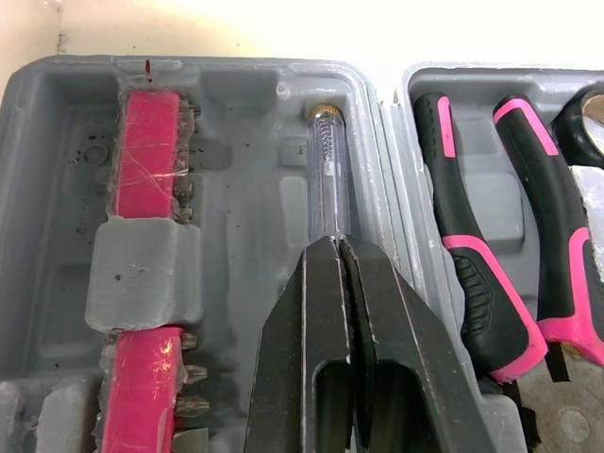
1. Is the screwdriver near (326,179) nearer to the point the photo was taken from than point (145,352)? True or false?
false
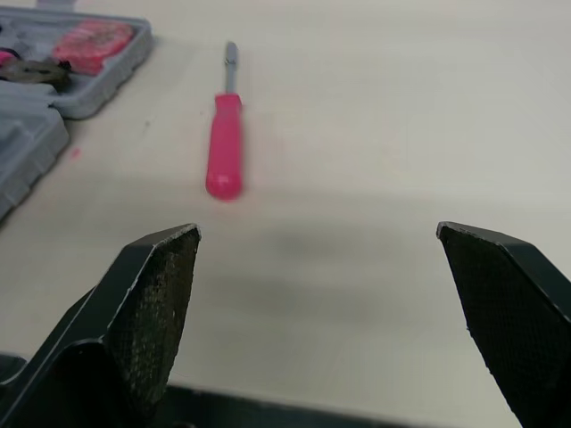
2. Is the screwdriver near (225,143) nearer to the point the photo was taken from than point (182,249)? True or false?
false
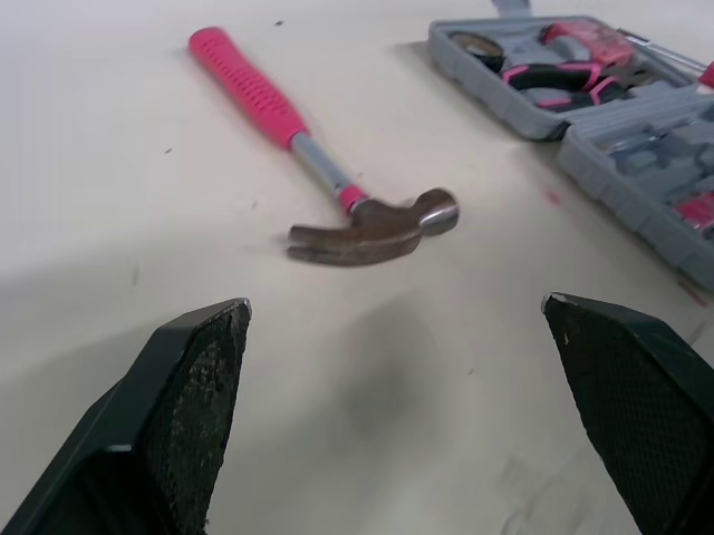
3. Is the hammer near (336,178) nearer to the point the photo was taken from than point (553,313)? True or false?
false
